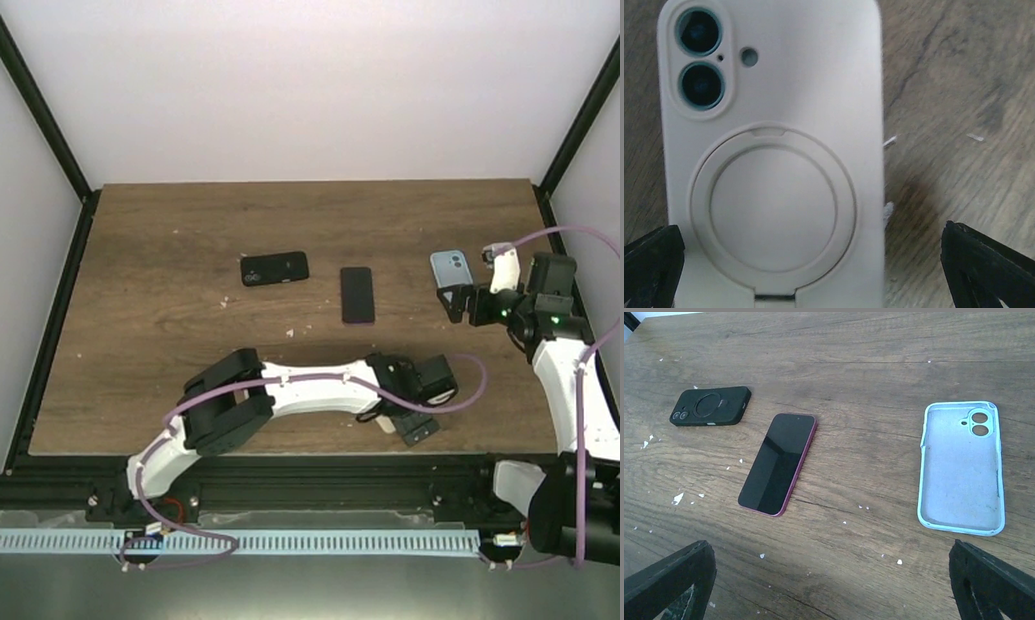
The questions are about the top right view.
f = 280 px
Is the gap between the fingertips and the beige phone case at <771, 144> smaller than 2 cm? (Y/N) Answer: N
